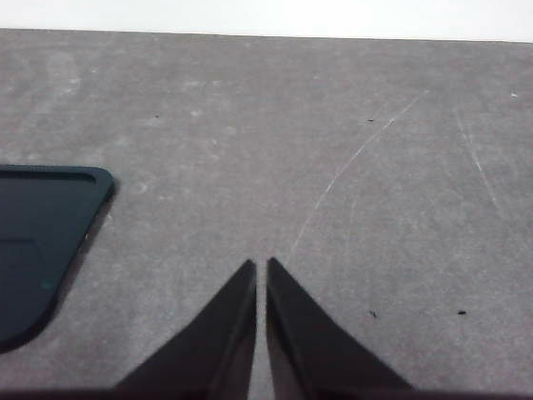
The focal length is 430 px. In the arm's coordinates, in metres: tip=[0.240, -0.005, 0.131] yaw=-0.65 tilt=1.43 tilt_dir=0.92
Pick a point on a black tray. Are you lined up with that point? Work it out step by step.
Black tray: at (4, 262)
Spot straight below the gripper: below the picture
Gap right in the picture ≈ -0.161 m
Gap up in the picture ≈ 0.113 m
Picture right, in the arm's axes = (cos(yaw), sin(yaw)) = (cos(-0.65), sin(-0.65)) = (0.796, -0.605)
Picture up, in the arm's axes = (-sin(yaw), cos(yaw)) = (0.605, 0.796)
Move = gap right × picture right + gap up × picture up = -0.161 × (0.796, -0.605) + 0.113 × (0.605, 0.796) = (-0.060, 0.187) m
New position = tip + move = (0.240, -0.005) + (-0.060, 0.187) = (0.180, 0.182) m
Length of the move = √((-0.060)² + 0.187²) = 0.196 m
Lined up (within 0.02 m)? 0.196 ≥ 0.02, so no
